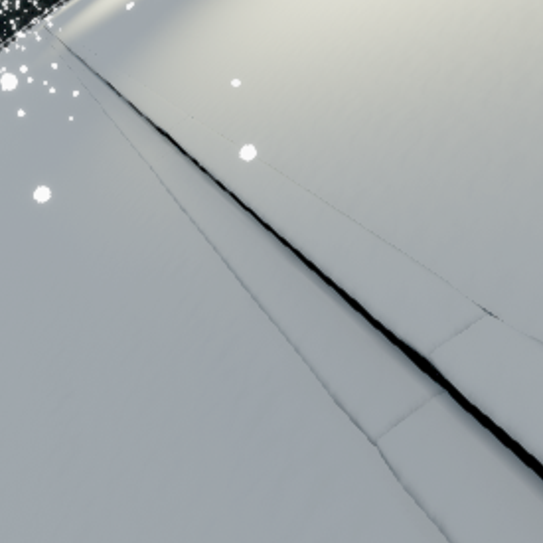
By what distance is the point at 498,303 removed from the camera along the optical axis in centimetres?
310

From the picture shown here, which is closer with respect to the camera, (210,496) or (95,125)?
(210,496)

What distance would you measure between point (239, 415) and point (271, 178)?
78.0 inches

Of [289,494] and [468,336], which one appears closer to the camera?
[468,336]

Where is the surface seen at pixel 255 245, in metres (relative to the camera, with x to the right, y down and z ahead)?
(-0.14, -0.20, 4.77)

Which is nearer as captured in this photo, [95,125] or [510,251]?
[510,251]

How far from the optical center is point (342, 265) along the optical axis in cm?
375

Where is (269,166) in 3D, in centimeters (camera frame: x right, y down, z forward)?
(-4, -86, 517)

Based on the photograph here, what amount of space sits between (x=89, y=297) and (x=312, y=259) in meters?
2.61

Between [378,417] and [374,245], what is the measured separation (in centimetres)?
98

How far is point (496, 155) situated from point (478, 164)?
4.0 inches

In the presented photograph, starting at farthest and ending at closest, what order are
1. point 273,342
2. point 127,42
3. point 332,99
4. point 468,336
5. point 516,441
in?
1. point 127,42
2. point 332,99
3. point 273,342
4. point 468,336
5. point 516,441

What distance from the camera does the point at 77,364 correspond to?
194 inches

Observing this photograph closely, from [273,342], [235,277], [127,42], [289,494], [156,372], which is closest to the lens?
[289,494]

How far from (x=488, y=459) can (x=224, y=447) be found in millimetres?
1345

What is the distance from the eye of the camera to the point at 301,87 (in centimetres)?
615

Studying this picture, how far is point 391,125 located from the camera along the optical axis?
4.71 metres

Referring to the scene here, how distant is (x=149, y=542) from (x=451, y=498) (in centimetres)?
151

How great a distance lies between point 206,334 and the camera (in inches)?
173

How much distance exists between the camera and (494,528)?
8.59ft

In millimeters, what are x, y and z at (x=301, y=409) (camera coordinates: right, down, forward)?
(116, 699, 3533)

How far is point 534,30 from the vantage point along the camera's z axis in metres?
4.72

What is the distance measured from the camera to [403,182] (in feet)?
13.5
